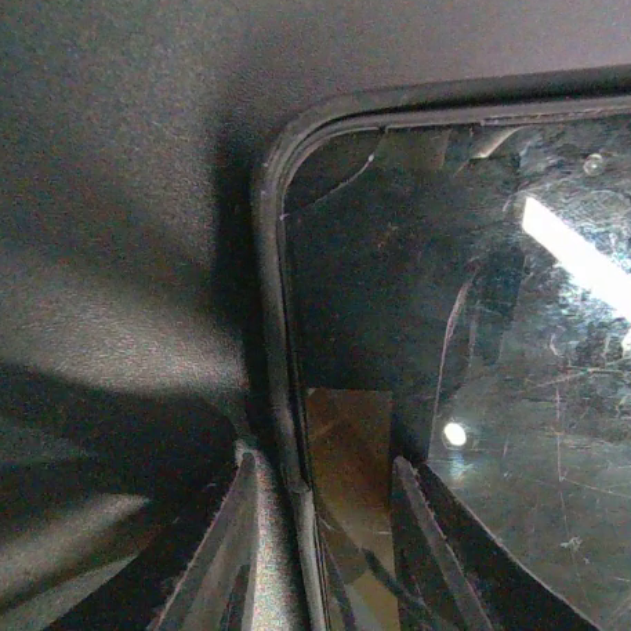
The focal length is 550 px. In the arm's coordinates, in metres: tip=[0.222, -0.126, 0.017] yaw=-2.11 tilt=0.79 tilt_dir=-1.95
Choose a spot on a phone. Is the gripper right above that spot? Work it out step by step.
Phone: at (511, 279)
Going straight down, the gripper lands at: (301, 475)
Gap right in the image ≈ 0.035 m
Gap up in the image ≈ 0.035 m
Image right, in the arm's axes = (cos(yaw), sin(yaw)) = (cos(-2.11), sin(-2.11)) = (-0.513, -0.858)
Image up, in the arm's axes = (-sin(yaw), cos(yaw)) = (0.858, -0.513)
Move = gap right * image right + gap up * image up = 0.035 * (-0.513, -0.858) + 0.035 * (0.858, -0.513) = (0.012, -0.048) m
Target = tip + move = (0.222, -0.126) + (0.012, -0.048) = (0.234, -0.174) m
Length of the move = sqrt(0.012^2 + (-0.048)^2) = 0.049 m
Lined up (within 0.02 m)? 0.049 >= 0.02, so no
